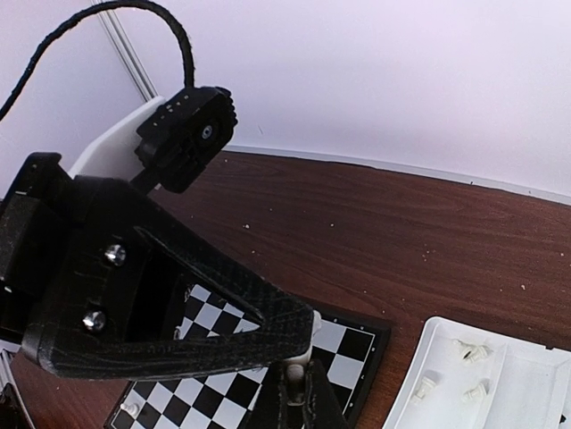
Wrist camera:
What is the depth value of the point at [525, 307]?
27.0 centimetres.
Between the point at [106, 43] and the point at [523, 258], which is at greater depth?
The point at [106, 43].
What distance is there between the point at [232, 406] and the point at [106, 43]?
77.5 centimetres.
